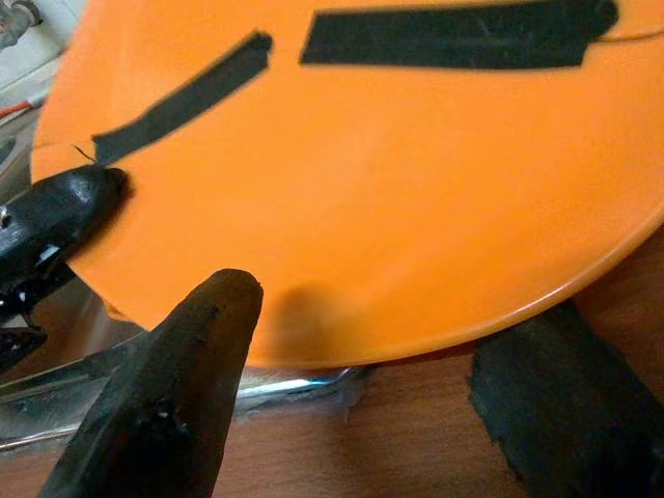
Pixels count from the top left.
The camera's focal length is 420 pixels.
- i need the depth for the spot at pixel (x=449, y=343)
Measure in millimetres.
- 83 millimetres.
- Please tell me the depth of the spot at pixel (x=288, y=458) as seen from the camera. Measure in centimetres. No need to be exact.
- 11 centimetres.
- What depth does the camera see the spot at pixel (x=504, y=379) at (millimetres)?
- 79 millimetres.
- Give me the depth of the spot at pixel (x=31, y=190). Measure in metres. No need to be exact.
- 0.16 metres.
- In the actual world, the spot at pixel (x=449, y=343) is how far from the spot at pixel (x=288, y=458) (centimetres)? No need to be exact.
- 5 centimetres.
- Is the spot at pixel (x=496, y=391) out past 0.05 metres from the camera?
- Yes.
